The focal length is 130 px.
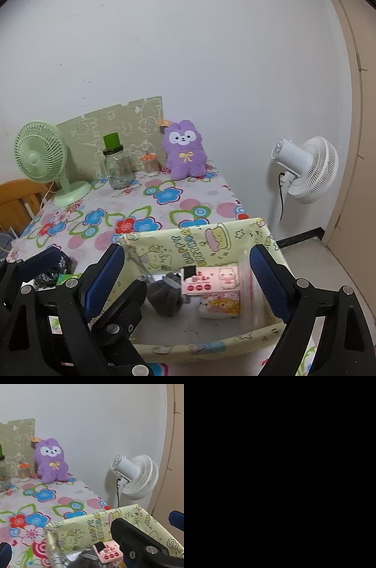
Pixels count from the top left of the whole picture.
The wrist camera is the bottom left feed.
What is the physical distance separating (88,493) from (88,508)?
99 millimetres

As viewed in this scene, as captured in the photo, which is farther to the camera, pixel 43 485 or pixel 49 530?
pixel 43 485

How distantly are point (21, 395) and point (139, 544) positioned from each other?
2.217 feet

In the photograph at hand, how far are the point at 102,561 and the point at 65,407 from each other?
0.663 meters

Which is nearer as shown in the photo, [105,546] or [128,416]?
[105,546]

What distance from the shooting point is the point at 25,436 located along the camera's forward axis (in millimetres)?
560

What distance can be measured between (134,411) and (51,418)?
0.570m

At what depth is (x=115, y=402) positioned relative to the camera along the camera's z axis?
74.5cm

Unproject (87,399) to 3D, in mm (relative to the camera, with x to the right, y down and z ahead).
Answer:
(-5, -422, 656)

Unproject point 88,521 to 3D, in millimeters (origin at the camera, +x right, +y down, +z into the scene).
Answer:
(-4, 76, 217)

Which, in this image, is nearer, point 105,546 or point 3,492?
point 105,546

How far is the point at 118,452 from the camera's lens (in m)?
0.890

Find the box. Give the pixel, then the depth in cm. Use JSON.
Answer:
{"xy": [161, 527], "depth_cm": 21.1}

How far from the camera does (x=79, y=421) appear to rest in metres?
0.679

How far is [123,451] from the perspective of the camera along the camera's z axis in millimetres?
909

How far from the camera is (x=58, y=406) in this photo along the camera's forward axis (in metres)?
0.594

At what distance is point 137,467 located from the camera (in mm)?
757

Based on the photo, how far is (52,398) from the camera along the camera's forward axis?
0.564m
